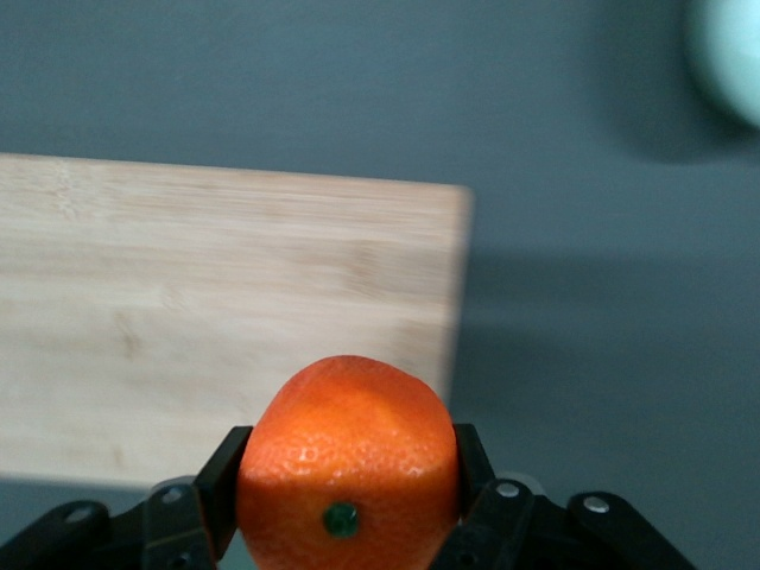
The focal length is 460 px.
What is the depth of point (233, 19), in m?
0.252
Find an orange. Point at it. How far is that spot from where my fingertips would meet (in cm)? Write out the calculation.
Where the fingertips would meet: pixel (354, 464), depth ≈ 16.4 cm
Orange: pixel (349, 474), depth ≈ 11.9 cm
Forward = object depth - fingertip depth = 11.9 - 16.4 = -4.5 cm
Right of the fingertips ≈ 0.2 cm
Down from the fingertips ≈ -1.4 cm
Distance = sqrt(forward^2 + right^2 + down^2) = sqrt((-4.5)^2 + 0.2^2 + (-1.4)^2) = 4.7 cm
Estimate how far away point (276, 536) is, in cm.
12.1
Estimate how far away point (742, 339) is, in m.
0.310
